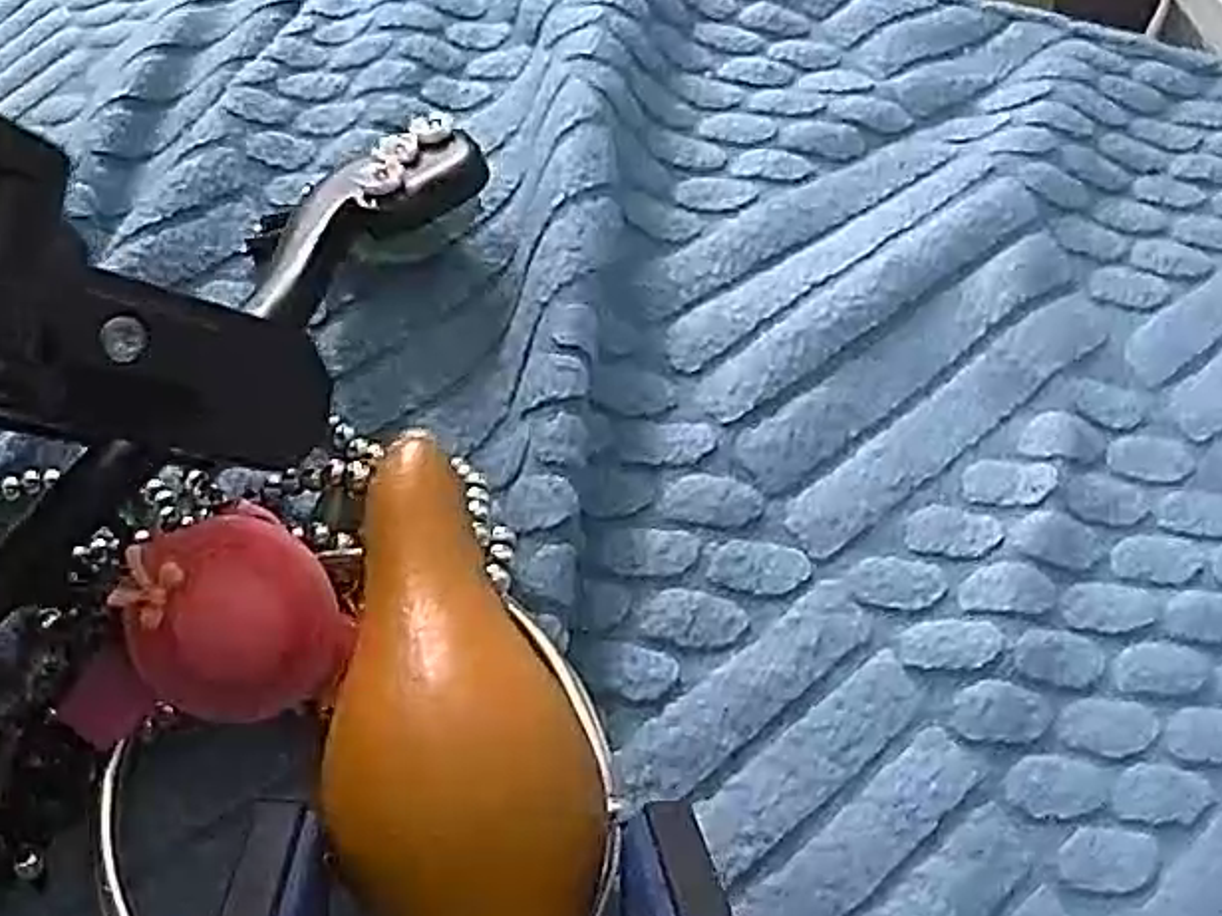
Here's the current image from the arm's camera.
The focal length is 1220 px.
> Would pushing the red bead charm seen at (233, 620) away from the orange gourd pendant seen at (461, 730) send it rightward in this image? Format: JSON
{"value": "no"}
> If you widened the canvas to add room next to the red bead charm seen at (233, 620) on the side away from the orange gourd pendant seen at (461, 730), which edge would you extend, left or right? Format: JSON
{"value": "left"}
